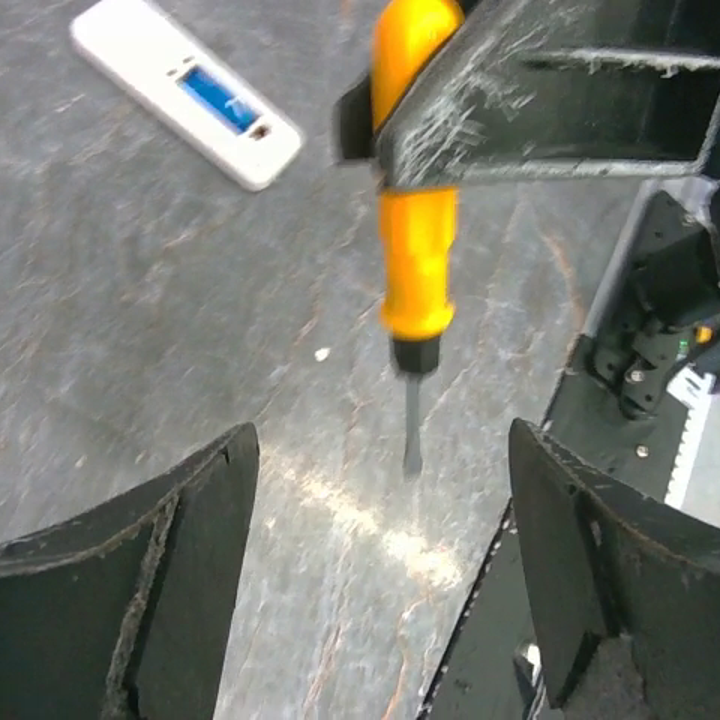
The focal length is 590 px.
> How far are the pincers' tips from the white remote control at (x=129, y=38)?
29.8 centimetres.
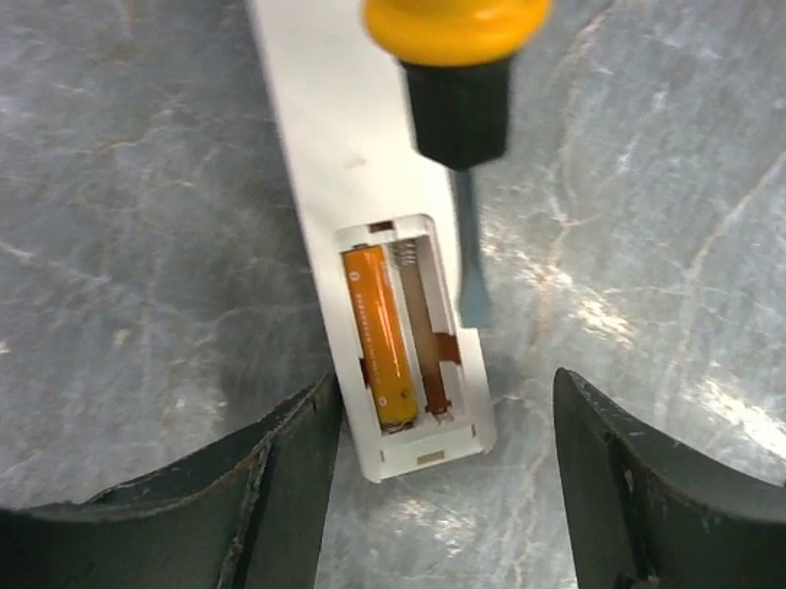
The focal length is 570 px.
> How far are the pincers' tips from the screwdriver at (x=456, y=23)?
10.6 centimetres.
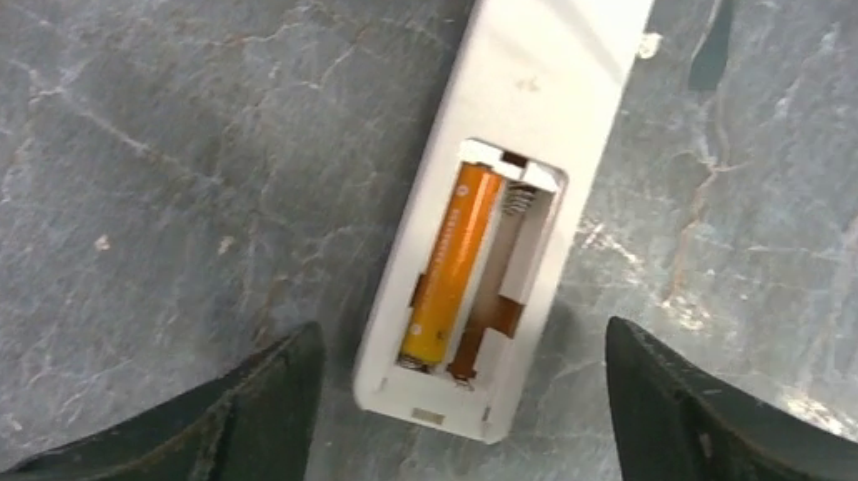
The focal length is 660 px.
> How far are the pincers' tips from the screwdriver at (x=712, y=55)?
9.6 centimetres.
